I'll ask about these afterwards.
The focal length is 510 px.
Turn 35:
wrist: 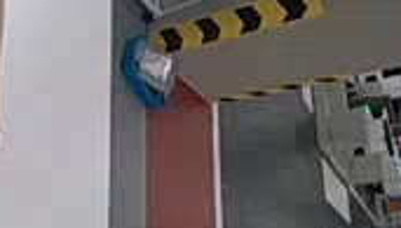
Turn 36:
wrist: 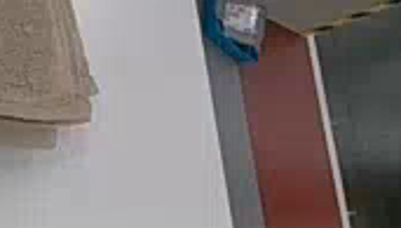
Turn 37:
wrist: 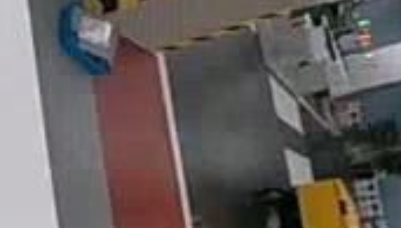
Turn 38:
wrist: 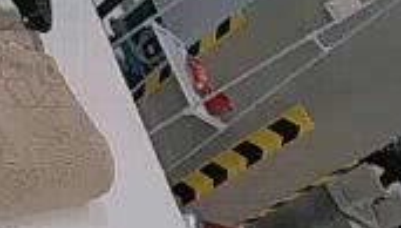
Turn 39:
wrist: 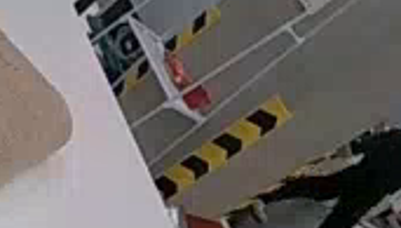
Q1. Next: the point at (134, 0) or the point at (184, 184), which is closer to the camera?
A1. The point at (184, 184)

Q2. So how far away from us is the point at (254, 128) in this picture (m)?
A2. 2.38 m

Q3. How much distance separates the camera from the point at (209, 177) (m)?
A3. 2.61 m

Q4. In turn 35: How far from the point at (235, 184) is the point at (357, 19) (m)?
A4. 1.44 m

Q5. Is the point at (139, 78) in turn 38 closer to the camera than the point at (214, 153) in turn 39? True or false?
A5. False

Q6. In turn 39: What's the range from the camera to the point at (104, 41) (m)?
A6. 2.96 m

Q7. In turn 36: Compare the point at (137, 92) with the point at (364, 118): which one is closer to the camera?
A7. The point at (137, 92)

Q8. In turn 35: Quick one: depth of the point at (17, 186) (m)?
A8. 0.36 m

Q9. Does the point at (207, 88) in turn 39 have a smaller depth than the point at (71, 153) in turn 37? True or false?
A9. False

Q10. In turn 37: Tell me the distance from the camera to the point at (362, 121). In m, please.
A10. 14.87 m

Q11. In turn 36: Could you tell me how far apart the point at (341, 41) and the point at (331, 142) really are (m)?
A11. 0.87 m

